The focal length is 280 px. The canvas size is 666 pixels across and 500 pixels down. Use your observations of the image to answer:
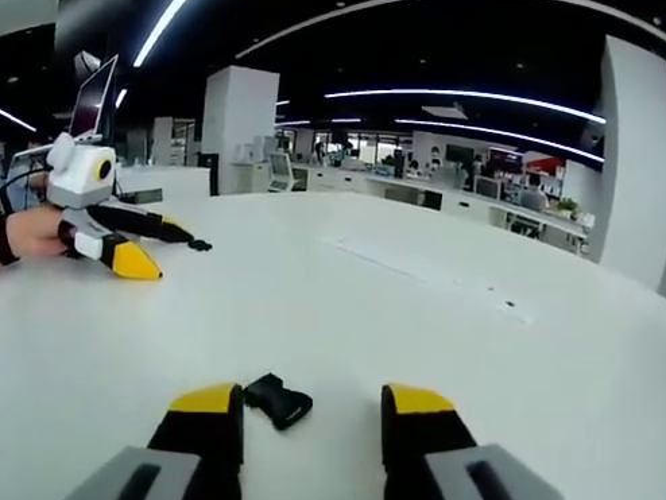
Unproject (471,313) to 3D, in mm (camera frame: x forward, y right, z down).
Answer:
(233, 126, 56)

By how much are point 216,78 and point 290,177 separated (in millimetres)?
3025

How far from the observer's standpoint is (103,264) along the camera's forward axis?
0.242m

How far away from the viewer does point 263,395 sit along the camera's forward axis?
116 mm

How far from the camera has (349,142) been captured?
217.06 inches

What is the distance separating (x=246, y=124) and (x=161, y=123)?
189.3 cm

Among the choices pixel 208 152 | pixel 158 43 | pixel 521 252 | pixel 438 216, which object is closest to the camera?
pixel 521 252

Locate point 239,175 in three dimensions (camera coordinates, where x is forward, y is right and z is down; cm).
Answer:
(461.0, -159.4, -129.7)

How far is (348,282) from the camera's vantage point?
0.897 feet

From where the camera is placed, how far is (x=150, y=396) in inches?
4.29

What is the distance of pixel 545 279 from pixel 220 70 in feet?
18.647

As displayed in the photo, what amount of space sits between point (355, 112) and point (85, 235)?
5.855 m

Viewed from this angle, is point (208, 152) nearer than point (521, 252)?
No

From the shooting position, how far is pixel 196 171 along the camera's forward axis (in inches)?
76.26

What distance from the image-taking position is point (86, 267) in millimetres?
229

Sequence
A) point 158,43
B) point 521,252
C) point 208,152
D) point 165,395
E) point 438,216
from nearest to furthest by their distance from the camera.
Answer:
point 165,395 → point 521,252 → point 438,216 → point 158,43 → point 208,152

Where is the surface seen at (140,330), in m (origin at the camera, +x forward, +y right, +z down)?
(0.157, -0.131, 0.054)

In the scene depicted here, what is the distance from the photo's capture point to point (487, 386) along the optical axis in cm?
14.3

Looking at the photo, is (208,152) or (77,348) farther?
(208,152)

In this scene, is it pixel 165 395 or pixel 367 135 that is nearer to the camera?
pixel 165 395

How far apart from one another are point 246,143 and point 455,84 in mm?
3774

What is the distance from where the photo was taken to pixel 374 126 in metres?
5.349
